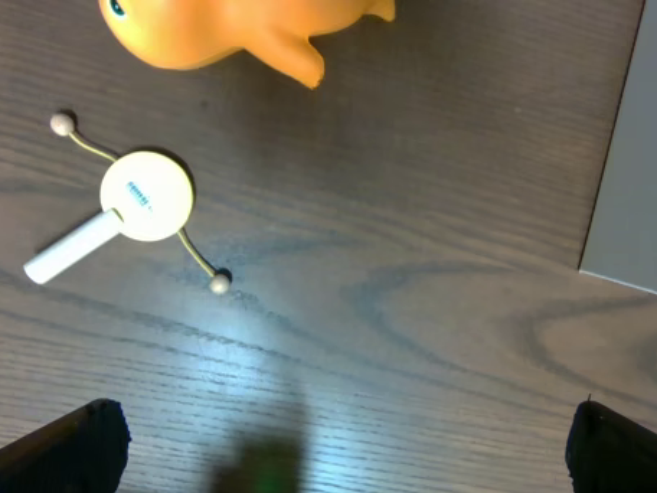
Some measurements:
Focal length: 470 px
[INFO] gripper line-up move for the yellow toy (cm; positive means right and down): (-7, -7)
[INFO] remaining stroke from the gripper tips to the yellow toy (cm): 16
